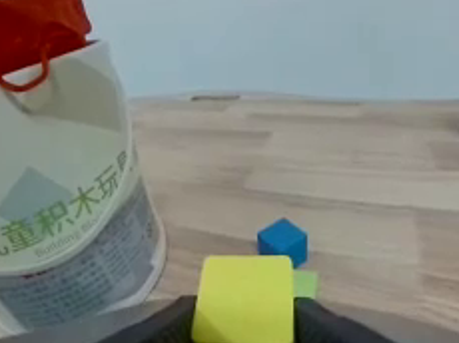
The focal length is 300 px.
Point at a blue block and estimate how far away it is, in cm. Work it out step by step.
Position in the image: (284, 238)
Opposite edges: (261, 232), (306, 248)
Size in pixels = √((306 - 261)² + (248 - 232)²) = 48 px
True size ≈ 3.8 cm
Depth = focal length × true size / size in pixels = 300 × 3.8 / 48 = 23.8 cm
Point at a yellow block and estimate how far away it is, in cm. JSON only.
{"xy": [244, 320], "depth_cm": 10.0}
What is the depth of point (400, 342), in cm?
6.9
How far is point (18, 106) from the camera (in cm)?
12.7
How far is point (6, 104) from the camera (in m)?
0.122
